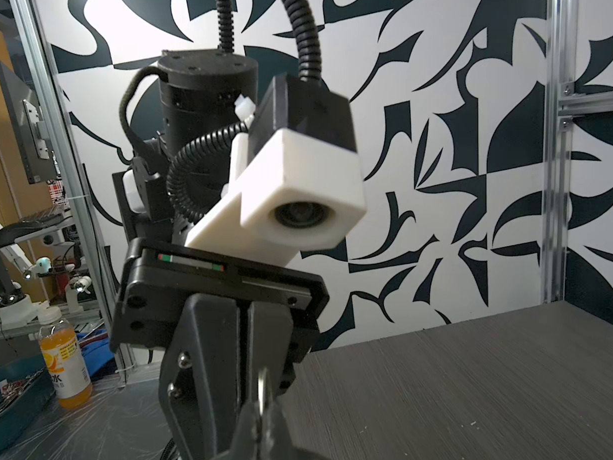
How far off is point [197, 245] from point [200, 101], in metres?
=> Approximately 0.077 metres.
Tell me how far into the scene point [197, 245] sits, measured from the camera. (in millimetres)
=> Point [197, 245] sits about 152 millimetres away.
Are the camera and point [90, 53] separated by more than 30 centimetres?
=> yes
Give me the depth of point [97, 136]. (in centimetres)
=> Somewhere near 64.2 centimetres.
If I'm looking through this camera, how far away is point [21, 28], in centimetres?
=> Its depth is about 55.5 centimetres.
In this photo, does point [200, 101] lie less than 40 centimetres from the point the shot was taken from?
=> yes
